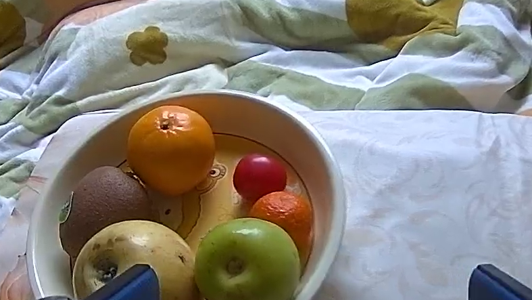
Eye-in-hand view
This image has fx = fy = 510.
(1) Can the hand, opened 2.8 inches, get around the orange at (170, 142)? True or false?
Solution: true
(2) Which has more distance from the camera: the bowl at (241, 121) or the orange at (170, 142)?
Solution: bowl
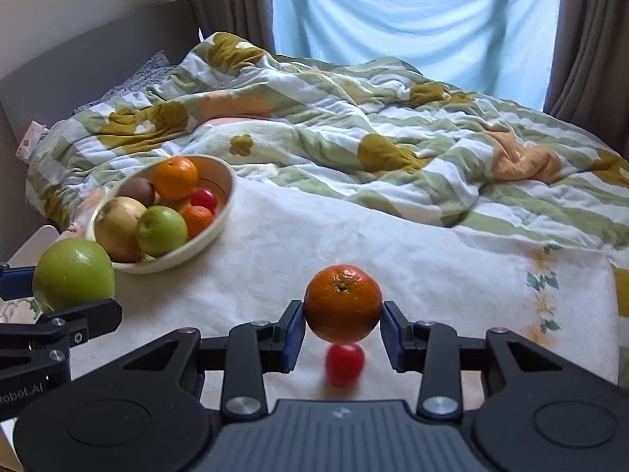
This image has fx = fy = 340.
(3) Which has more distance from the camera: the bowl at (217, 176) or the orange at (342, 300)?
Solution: bowl
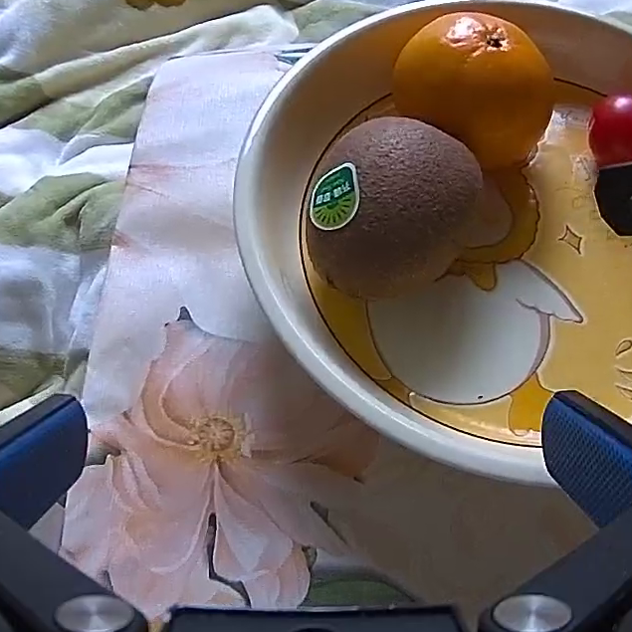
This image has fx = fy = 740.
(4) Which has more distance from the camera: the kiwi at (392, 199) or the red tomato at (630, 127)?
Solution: red tomato
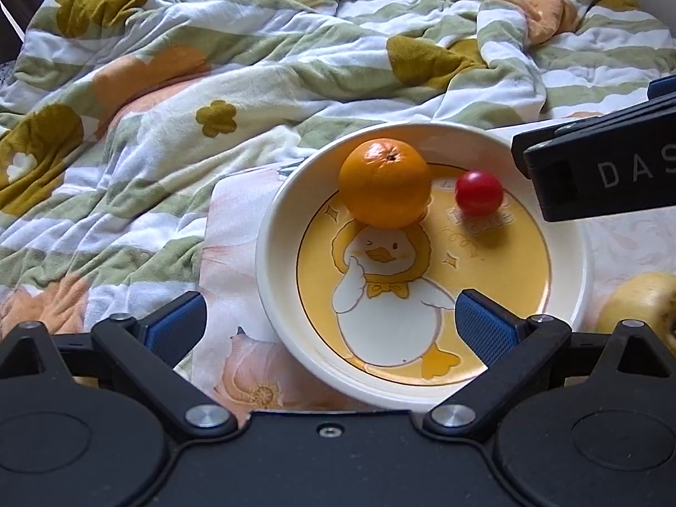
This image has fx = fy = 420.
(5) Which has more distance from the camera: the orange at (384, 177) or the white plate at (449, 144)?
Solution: white plate
